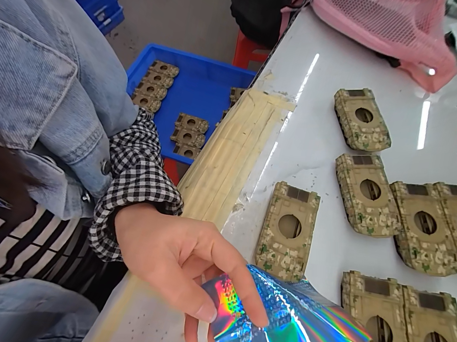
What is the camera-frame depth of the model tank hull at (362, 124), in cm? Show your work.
Opposite edges: (350, 89), (372, 152)
Real span across the line of sight ≈ 9.3 cm
Apparent span = sqrt((372 - 350)^2 + (152 - 89)^2) = 67 px
Focal length ≈ 200 px
Depth = focal length * real span / apparent span = 200 * 9.3 / 67 = 27.8 cm
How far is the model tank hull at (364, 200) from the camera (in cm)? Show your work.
Opposite edges: (357, 155), (378, 237)
Real span across the line of sight ≈ 10.2 cm
Apparent span = sqrt((378 - 357)^2 + (237 - 155)^2) = 85 px
Depth = focal length * real span / apparent span = 200 * 10.2 / 85 = 24.0 cm
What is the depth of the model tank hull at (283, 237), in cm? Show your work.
Opposite edges: (298, 188), (276, 277)
Real span across the line of sight ≈ 10.2 cm
Apparent span = sqrt((298 - 276)^2 + (277 - 188)^2) = 92 px
Depth = focal length * real span / apparent span = 200 * 10.2 / 92 = 22.2 cm
